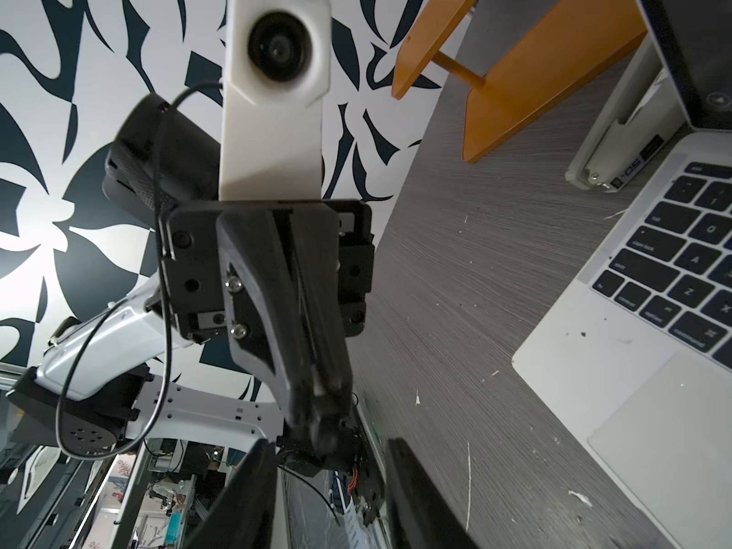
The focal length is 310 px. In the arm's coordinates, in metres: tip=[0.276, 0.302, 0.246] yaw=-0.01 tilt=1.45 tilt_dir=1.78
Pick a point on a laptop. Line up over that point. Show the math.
Laptop: pixel (654, 357)
Going straight down, the gripper lands at: (710, 545)
Error right in the picture ≈ 0.038 m (measured parallel to the ground, though from here the point appears left of the landing spot)
Error up in the picture ≈ 0.086 m
Picture right, in the arm's axes = (cos(yaw), sin(yaw)) = (cos(-0.01), sin(-0.01)) = (1.000, -0.010)
Picture up, in the arm's axes = (-sin(yaw), cos(yaw)) = (0.010, 1.000)
Move = error right × picture right + error up × picture up = 0.038 × (1.000, -0.010) + 0.086 × (0.010, 1.000) = (0.039, 0.086) m
New position = tip + move = (0.276, 0.302) + (0.039, 0.086) = (0.315, 0.388) m
Distance to move = √(0.039² + 0.086²) = 0.094 m
Lined up already (within 0.02 m)? 0.094 ≥ 0.02, so no
